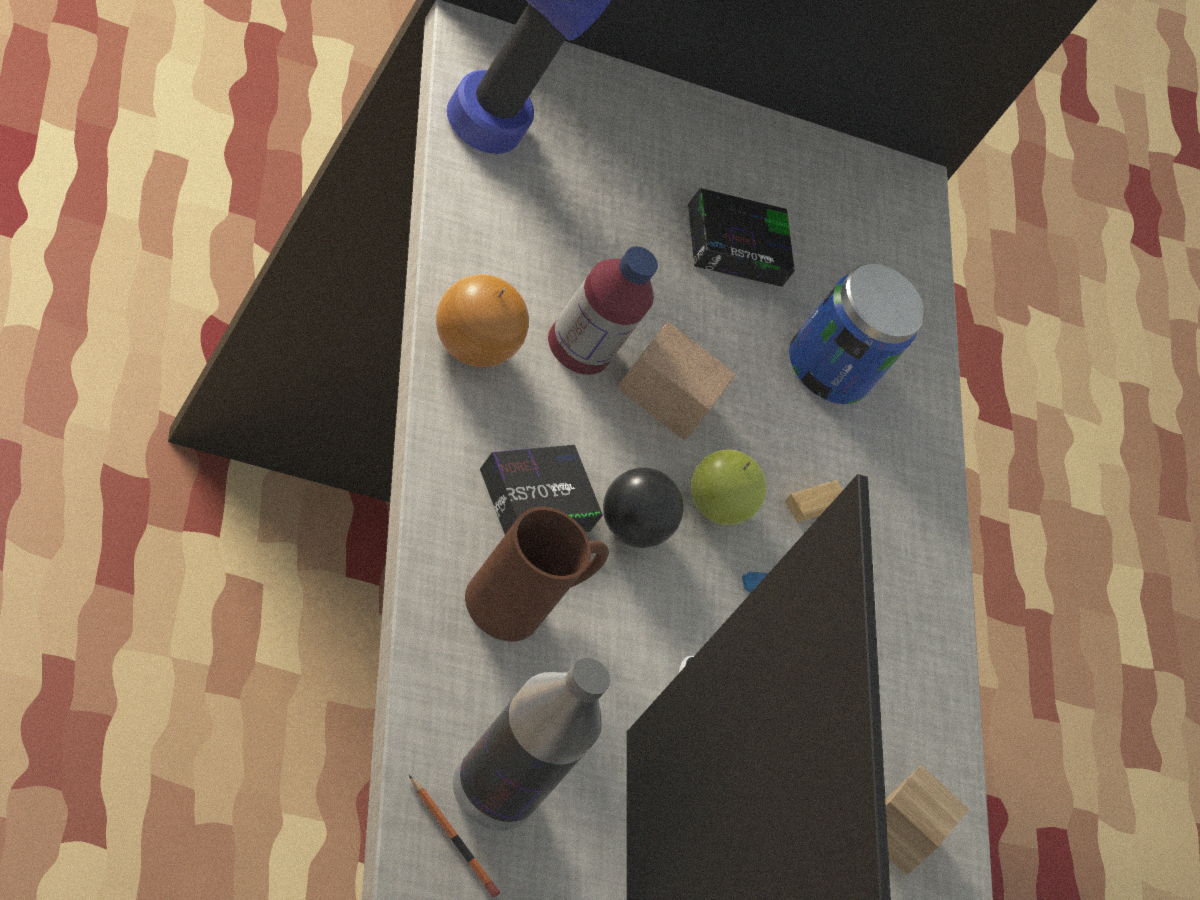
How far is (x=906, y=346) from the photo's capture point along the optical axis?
8.944 feet

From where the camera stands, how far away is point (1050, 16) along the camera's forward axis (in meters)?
2.85

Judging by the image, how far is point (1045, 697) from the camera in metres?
3.75

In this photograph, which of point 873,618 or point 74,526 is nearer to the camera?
point 873,618

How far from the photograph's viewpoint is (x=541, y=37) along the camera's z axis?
2667 mm

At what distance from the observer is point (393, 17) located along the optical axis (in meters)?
3.92

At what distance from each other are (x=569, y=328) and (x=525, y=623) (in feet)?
1.00

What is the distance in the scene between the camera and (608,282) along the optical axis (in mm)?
2602

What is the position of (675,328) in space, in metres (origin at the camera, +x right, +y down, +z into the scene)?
(0.065, -0.105, 2.679)

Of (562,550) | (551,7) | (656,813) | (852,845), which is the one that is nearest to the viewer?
(852,845)

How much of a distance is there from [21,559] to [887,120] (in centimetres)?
101.5

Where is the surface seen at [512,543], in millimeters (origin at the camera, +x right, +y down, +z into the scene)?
(-68, 73, 2414)

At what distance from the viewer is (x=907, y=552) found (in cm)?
271.9

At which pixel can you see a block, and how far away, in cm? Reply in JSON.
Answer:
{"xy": [813, 500], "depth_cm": 268.5}

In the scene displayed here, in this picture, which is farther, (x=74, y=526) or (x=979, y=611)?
(x=979, y=611)

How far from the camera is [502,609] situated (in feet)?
8.04

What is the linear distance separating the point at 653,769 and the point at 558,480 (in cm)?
34.5

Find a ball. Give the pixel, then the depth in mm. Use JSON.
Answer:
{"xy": [643, 507], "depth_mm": 2540}

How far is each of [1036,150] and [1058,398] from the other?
43.2 centimetres
